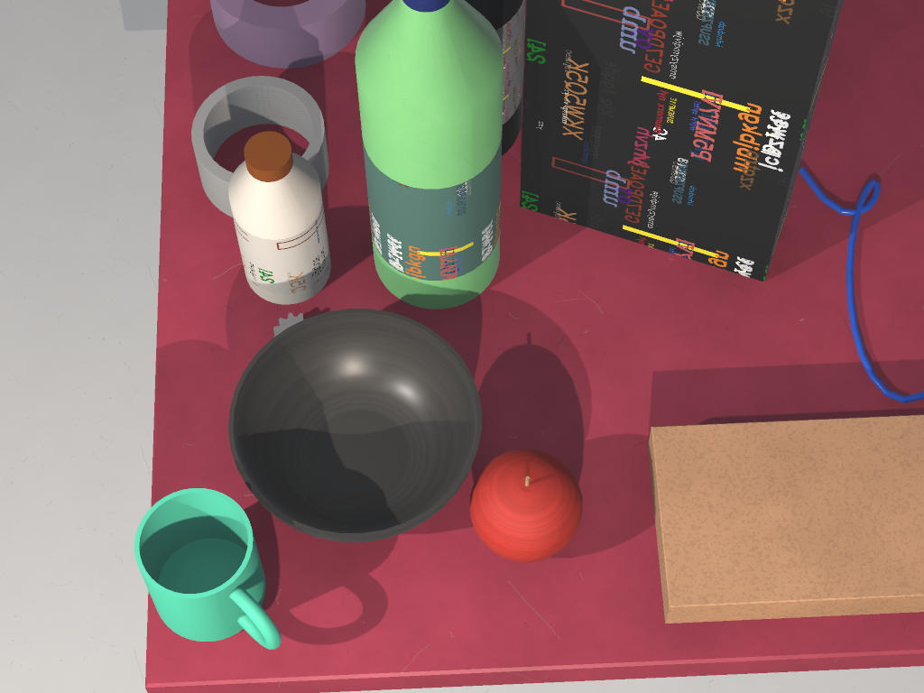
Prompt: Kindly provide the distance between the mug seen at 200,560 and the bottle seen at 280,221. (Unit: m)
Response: Around 0.22 m

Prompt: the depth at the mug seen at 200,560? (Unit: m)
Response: Around 1.26 m

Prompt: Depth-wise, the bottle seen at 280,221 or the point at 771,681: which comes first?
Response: The bottle seen at 280,221

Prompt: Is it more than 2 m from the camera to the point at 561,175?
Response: No

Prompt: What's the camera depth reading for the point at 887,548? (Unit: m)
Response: Around 1.23 m

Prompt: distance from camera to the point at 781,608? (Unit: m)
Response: Around 1.22 m

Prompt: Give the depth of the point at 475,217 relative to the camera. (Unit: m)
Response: Around 1.25 m

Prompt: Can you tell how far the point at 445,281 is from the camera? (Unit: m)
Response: Around 1.31 m

